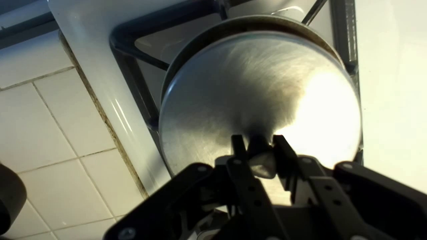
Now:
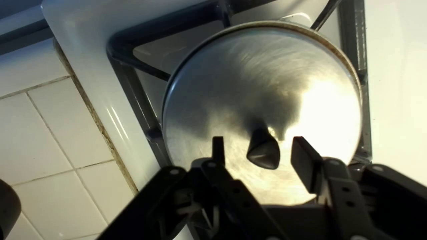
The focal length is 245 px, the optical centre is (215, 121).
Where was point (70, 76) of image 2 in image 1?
[74, 67]
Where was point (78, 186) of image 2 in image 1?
[82, 174]
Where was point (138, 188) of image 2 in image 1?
[140, 177]
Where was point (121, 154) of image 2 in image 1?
[123, 143]
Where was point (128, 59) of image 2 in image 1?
[130, 50]
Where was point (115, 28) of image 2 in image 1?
[118, 20]
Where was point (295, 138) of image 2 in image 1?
moved
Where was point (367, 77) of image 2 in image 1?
[357, 67]
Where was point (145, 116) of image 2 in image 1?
[146, 106]
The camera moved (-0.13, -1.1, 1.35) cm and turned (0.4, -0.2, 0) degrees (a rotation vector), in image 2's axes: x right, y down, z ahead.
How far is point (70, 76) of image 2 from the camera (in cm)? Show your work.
Same point in image 1: (74, 67)
Lens distortion: small
Without the rotation = (74, 67) rotated by (-0.4, 0.2, 0) degrees = (75, 69)
Disparity in y = 69 − 76 = -7 px, too small to triangulate
Depth ≈ 27.2 cm
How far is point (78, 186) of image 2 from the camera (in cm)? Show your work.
Same point in image 1: (82, 174)
Lens distortion: small
Without the rotation = (82, 174) rotated by (-0.4, 0.2, 0) degrees = (83, 176)
Disparity in y = 176 − 186 = -10 px
Pixels from centre = 176 − 121 = 55 px
Depth = (focal length × move down − pixels from centre × move ahead) ÷ disparity = (245 × (-1.1) − 55 × 1.35) ÷ (-10) = (-269.5 − 74.25) ÷ (-10) = -343.75 ÷ (-10) = 34.4 cm
